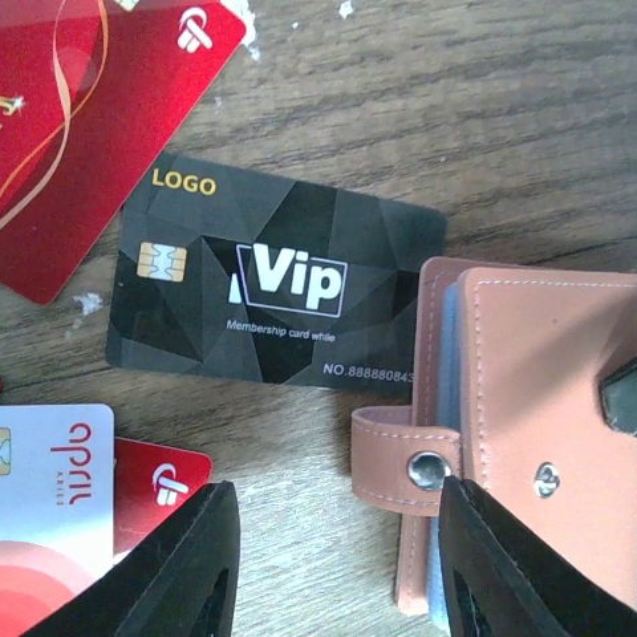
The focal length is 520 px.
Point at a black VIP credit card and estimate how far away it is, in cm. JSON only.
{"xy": [256, 278], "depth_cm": 13.5}
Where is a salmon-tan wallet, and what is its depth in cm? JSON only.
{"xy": [542, 332], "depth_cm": 13.1}
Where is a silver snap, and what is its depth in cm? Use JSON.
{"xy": [427, 467], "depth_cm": 12.2}
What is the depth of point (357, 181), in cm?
14.2
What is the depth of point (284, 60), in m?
0.134
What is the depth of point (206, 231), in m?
0.131
